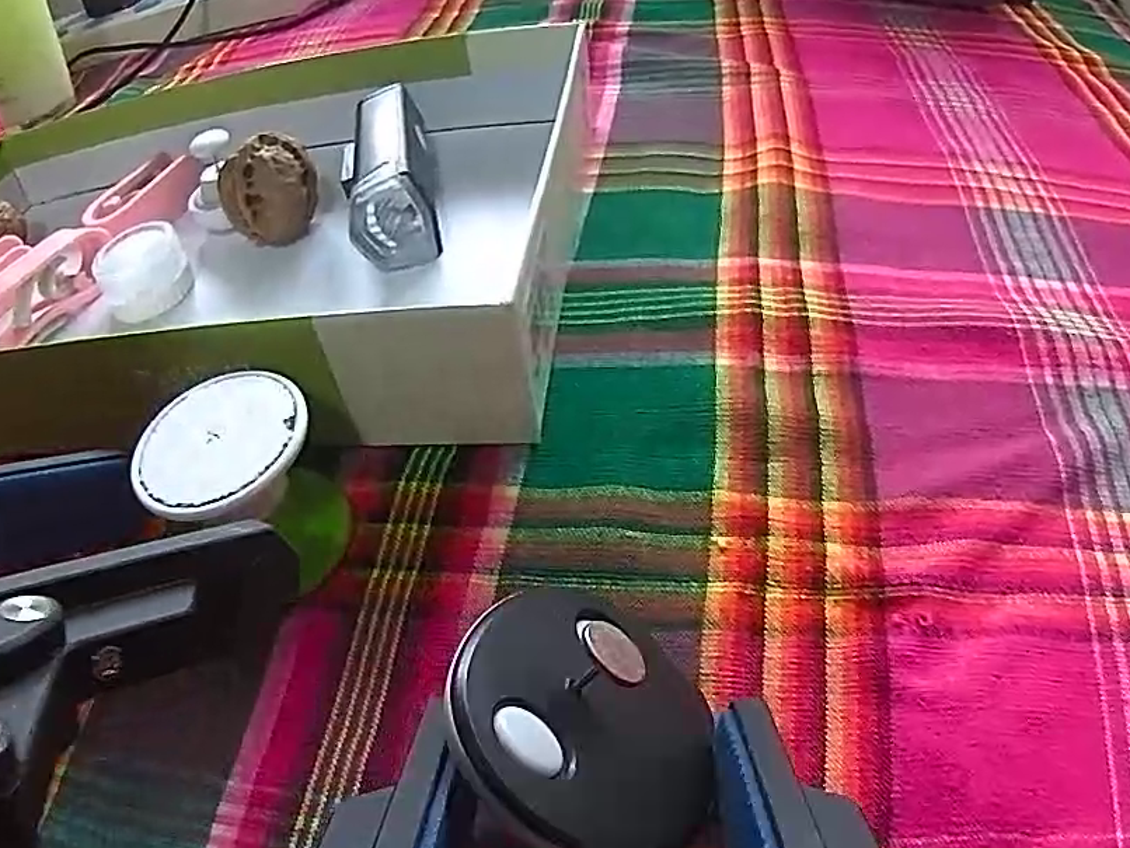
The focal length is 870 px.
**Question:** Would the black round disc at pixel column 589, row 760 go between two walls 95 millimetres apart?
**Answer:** Yes

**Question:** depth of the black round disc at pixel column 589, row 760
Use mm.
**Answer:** The distance between the lens and the black round disc at pixel column 589, row 760 is 106 millimetres.

